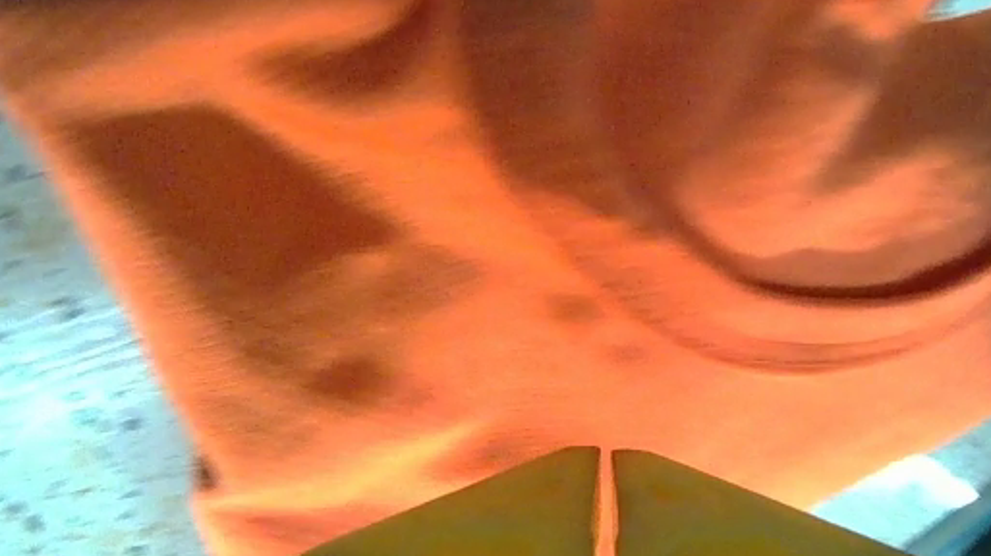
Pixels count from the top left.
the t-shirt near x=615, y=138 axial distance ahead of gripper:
1.1 in.
